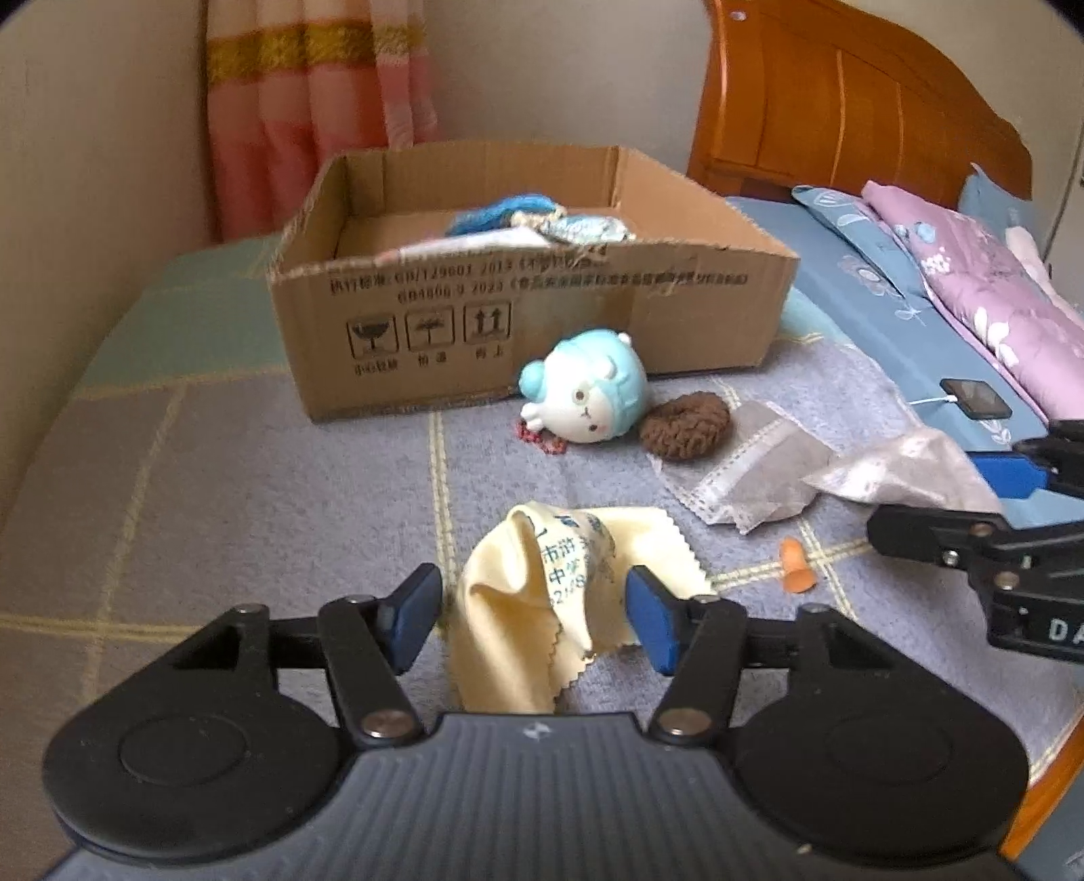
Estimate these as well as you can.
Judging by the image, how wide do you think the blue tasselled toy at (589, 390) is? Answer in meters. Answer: Something like 0.052 m.
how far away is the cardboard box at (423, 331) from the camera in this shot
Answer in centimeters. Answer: Estimated at 20.1 cm.
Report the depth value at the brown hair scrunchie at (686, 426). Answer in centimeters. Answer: Roughly 19.6 cm.
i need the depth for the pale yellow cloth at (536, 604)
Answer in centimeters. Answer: 13.2 cm or so.
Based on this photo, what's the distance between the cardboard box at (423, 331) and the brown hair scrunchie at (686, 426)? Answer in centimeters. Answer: ~11.4 cm
